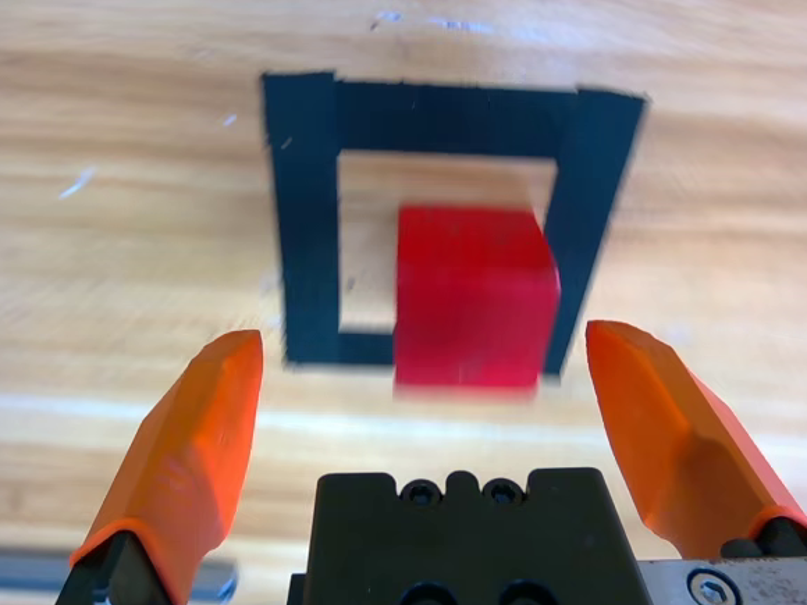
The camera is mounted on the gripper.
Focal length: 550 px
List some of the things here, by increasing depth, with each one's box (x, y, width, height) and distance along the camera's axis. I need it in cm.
- red cube: [395, 206, 166, 183], 13.2 cm
- black tape square: [263, 72, 383, 304], 15.0 cm

